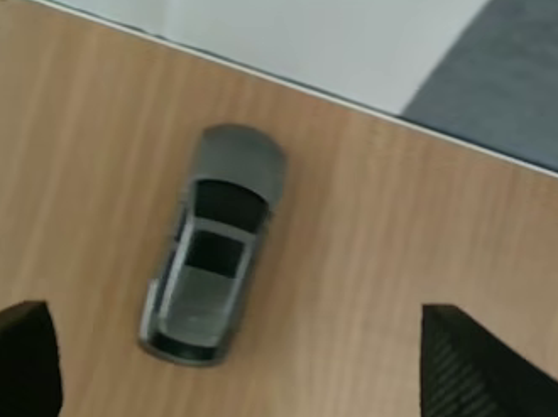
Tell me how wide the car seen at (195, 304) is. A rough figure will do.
Approximately 2 centimeters.

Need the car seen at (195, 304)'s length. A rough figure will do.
Somewhere around 7 centimeters.

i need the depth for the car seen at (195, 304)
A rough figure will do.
Maybe 17 centimeters.

